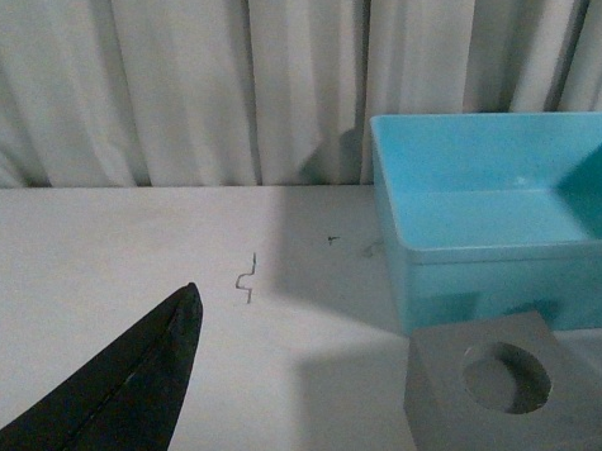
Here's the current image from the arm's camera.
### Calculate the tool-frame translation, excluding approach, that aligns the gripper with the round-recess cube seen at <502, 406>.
7.9 cm right and 18.7 cm down

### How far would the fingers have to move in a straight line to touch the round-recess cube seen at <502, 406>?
23.1 cm

